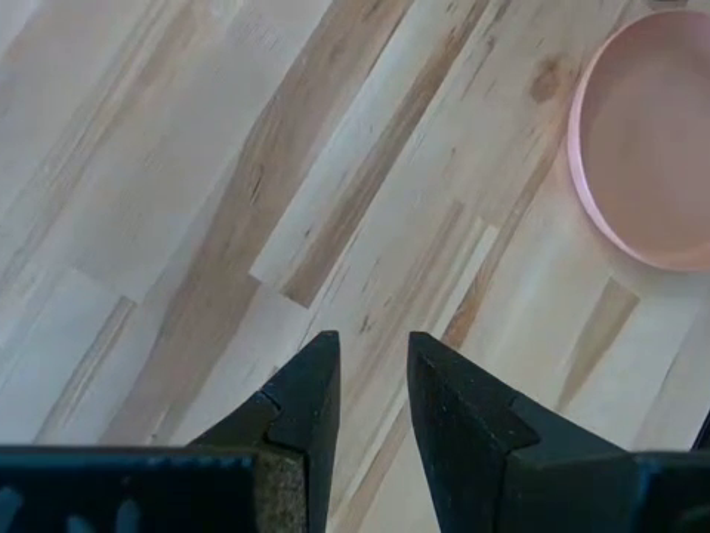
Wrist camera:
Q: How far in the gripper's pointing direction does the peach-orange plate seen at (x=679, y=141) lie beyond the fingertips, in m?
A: That'd be 0.279m.
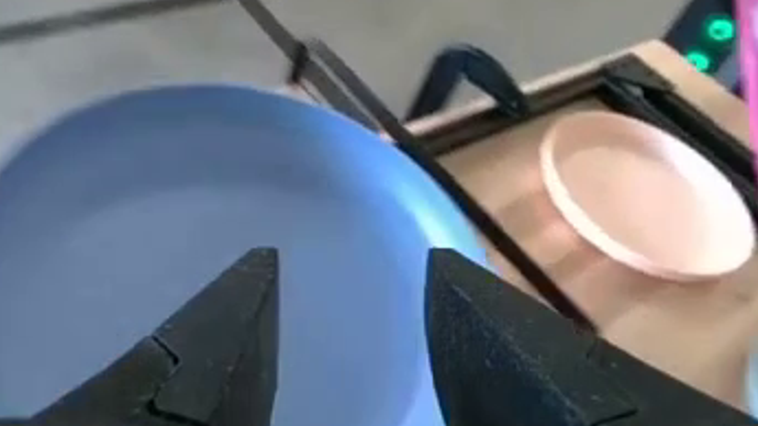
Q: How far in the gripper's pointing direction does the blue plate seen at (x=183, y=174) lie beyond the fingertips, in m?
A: That'd be 0.183m.
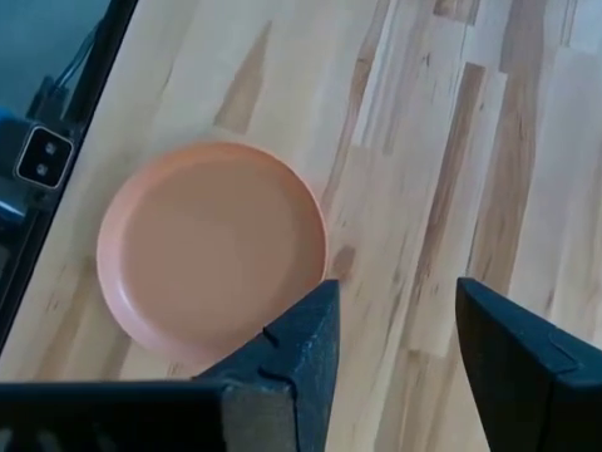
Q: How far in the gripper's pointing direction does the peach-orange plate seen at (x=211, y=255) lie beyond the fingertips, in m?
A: That'd be 0.226m.
